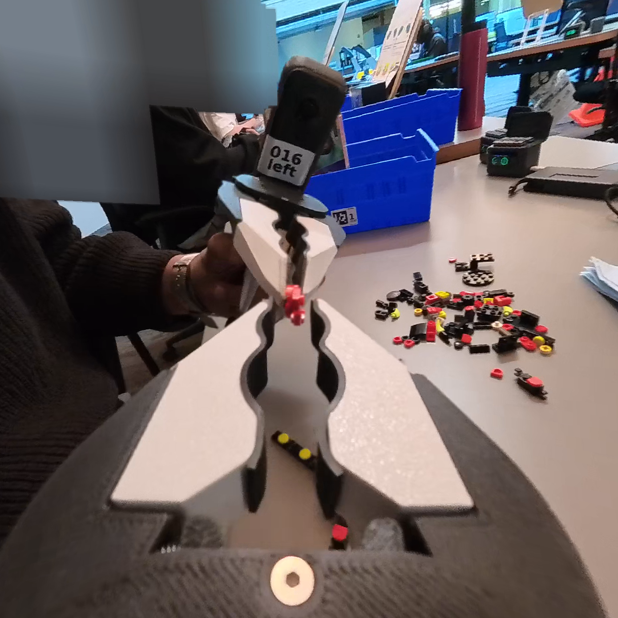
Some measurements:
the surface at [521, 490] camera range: 6.6 cm
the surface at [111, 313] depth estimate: 35.7 cm
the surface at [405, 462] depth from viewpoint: 6.9 cm
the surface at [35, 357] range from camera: 24.8 cm
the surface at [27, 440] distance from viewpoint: 21.4 cm
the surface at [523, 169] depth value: 65.4 cm
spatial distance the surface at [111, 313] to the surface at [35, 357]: 11.2 cm
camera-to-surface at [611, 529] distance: 18.4 cm
